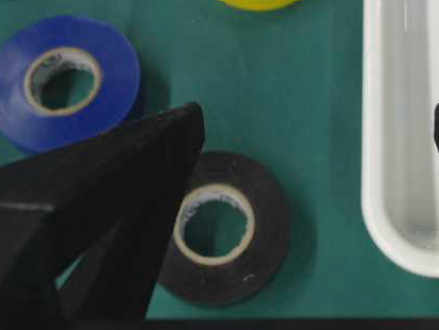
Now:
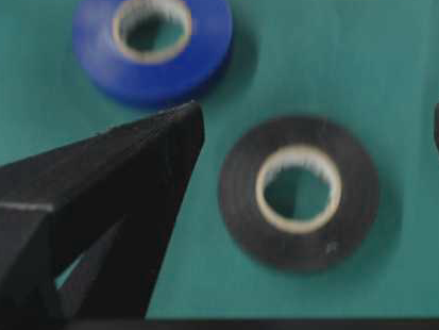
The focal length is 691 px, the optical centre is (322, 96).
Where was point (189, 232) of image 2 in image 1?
hidden
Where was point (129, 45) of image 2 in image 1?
[41, 101]
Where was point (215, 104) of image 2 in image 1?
hidden
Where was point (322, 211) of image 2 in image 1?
[238, 243]
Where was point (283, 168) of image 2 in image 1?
[199, 208]
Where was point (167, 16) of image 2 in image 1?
[77, 70]
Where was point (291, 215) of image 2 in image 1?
[209, 250]
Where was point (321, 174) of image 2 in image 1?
[236, 208]
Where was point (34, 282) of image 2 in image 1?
on the gripper
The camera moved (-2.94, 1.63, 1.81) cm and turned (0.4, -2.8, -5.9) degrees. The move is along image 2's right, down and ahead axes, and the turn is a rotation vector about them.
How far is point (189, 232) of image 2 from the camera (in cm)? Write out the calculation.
Match in image 1: hidden, so can't triangulate
Depth ~ 30.5 cm
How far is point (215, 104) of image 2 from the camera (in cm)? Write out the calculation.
Match in image 1: hidden, so can't triangulate
Depth ~ 33.1 cm
